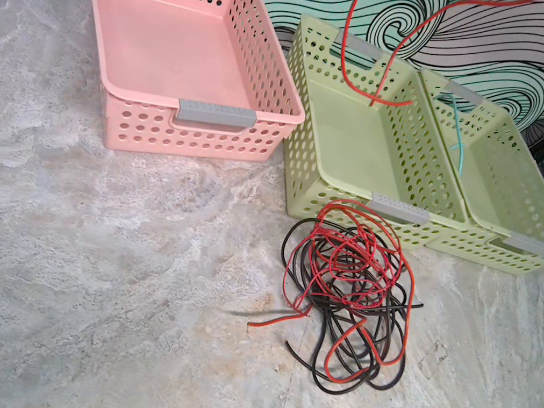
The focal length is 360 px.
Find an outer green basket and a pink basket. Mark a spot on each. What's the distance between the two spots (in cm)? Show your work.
Outer green basket: pixel (374, 155), depth ≈ 56.1 cm
Pink basket: pixel (195, 76), depth ≈ 47.8 cm
Gap across the image ≈ 27.8 cm
Depth gap = 56.1 - 47.8 = 8.3 cm
Straight-line distance = √(gap across the image² + depth gap²) = √(27.8² + 8.3²) = 29.0 cm
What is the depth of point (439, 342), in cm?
43.3
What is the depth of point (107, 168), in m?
0.366
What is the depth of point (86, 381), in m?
0.273
